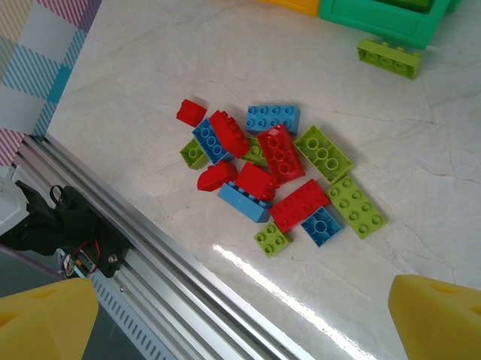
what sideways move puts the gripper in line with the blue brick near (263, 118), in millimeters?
Right by 30 millimeters
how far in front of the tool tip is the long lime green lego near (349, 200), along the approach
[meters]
0.207 meters
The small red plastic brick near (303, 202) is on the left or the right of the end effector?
Right
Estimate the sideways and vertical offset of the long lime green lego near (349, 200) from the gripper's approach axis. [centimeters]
Right by 11.9 centimeters / down by 8.6 centimeters
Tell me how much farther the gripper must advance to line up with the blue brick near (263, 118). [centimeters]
29.4 centimeters
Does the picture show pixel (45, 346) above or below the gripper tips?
Below
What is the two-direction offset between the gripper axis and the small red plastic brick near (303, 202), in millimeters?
Right by 71 millimeters / down by 95 millimeters
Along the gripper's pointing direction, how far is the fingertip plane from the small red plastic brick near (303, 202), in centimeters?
21.8 centimeters
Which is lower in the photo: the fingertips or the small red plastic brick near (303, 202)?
The fingertips
